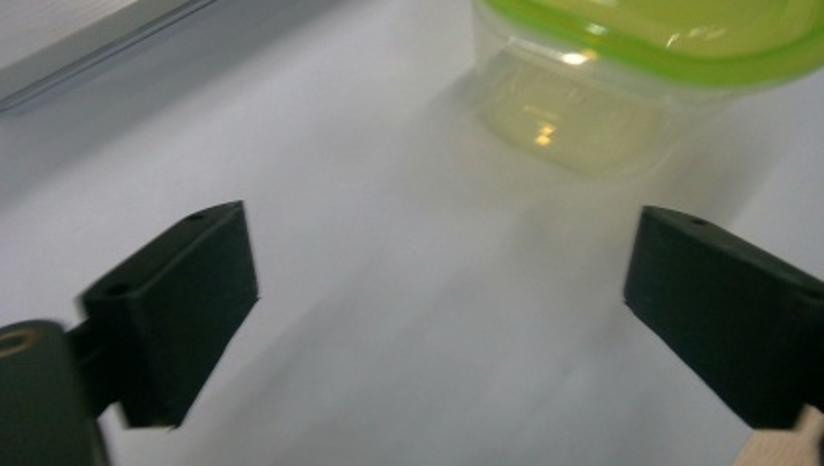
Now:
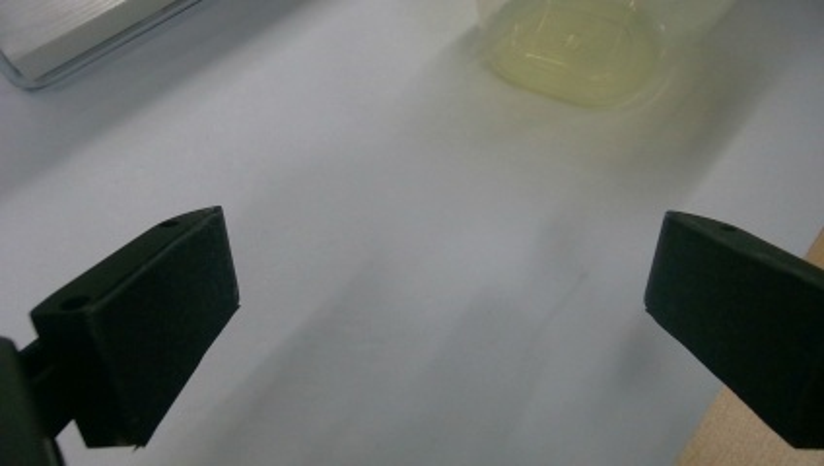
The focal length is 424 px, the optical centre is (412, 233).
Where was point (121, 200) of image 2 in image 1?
[84, 248]
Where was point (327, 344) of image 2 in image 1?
[293, 428]
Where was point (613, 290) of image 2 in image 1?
[593, 383]
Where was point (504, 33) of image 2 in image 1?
[502, 81]
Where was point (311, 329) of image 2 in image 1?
[278, 410]
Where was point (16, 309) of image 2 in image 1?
out of view
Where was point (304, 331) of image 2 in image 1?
[269, 411]
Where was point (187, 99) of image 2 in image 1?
[162, 135]
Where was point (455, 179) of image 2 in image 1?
[440, 247]
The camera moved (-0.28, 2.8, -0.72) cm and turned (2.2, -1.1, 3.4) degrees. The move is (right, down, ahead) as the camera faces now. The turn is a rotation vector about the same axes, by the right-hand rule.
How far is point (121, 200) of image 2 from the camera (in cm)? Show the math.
Same point in image 1: (84, 248)
Lens distortion: small
With the camera's turn undone = (84, 248) rotated by (-2.2, 1.1, -3.4) degrees = (98, 283)
Disparity in y = 283 - 200 = 83 px
Pixels from centre = 283 - 233 = 50 px
Depth = (focal length * move down - pixels from centre * move ahead) / disparity = (424 * 2.8 - 50 * (-0.72)) / 83 = (1187.2 - (-36)) / 83 = 1223.2 / 83 = 14.7 cm
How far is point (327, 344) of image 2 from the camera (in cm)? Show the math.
Same point in image 1: (293, 428)
Lens distortion: small
With the camera's turn undone = (293, 428) rotated by (-2.2, 1.1, -3.4) degrees = (312, 454)
Disparity in y = 454 - 344 = 110 px
Pixels from centre = 454 - 233 = 221 px
Depth = (focal length * move down - pixels from centre * move ahead) / disparity = (424 * 2.8 - 221 * (-0.72)) / 110 = (1187.2 - (-159.12)) / 110 = 1346.32 / 110 = 12.2 cm
